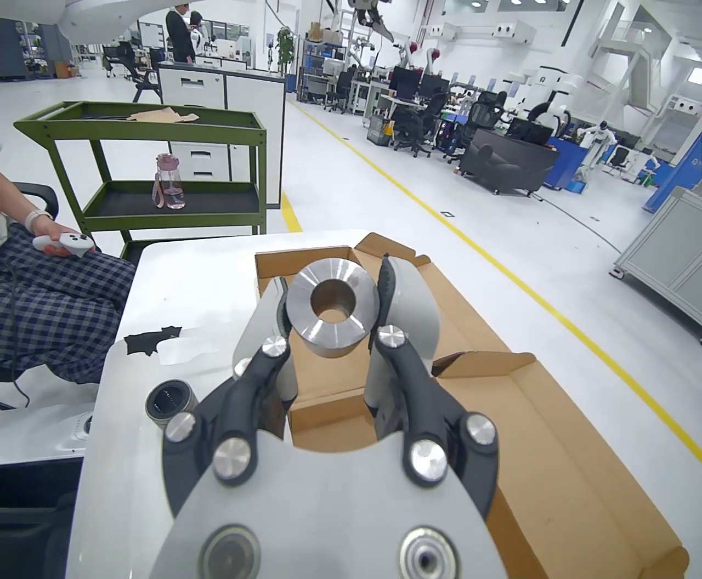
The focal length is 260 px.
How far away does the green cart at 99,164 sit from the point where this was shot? 1.06 m
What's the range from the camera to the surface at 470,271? 1.83 m
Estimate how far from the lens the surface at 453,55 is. 5.62 m
